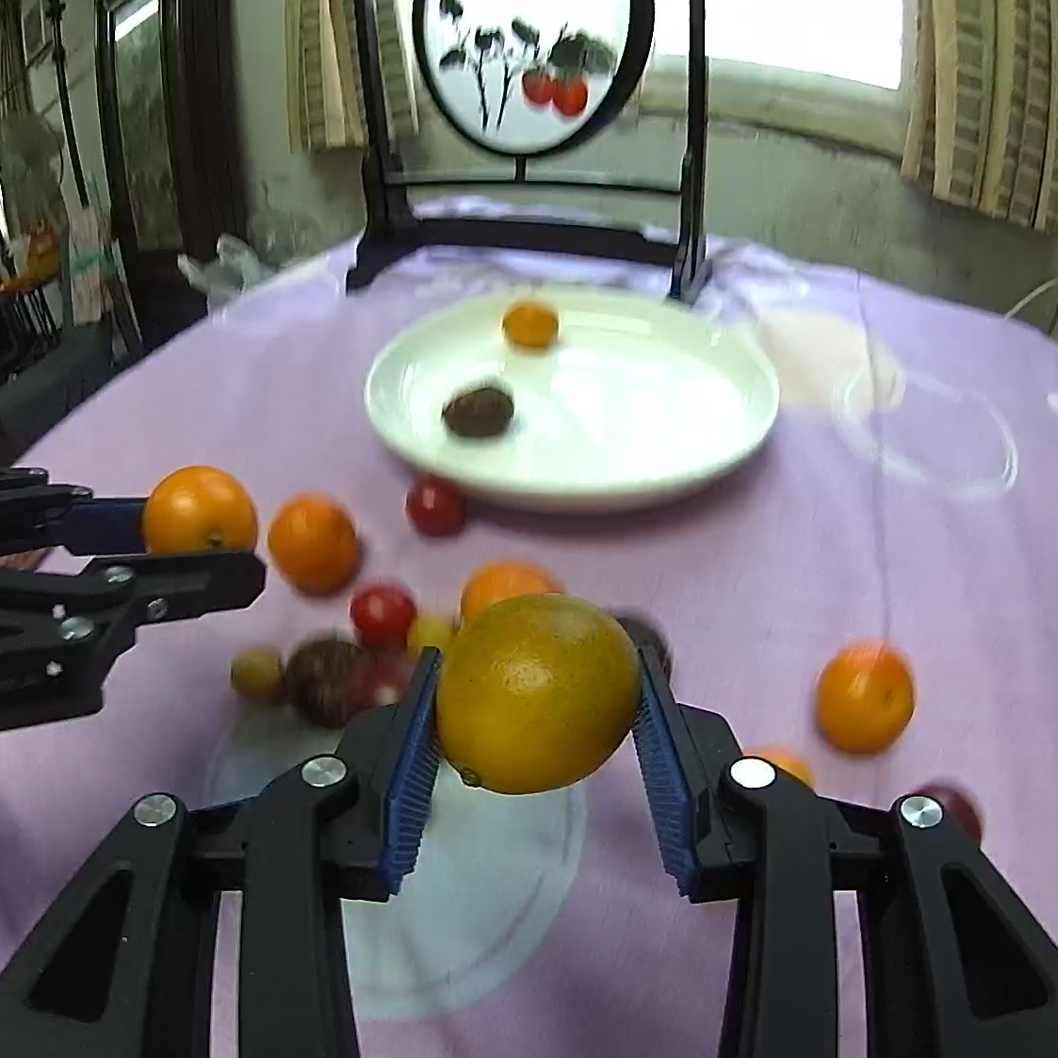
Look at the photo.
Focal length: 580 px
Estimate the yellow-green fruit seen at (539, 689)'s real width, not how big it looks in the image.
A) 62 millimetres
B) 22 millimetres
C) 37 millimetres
C) 37 millimetres
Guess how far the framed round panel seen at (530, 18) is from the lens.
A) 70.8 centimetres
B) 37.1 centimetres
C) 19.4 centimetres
B) 37.1 centimetres
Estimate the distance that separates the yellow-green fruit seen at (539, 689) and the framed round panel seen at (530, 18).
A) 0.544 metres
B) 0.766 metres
A) 0.544 metres
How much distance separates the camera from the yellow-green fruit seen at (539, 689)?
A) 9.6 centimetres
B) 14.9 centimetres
A) 9.6 centimetres
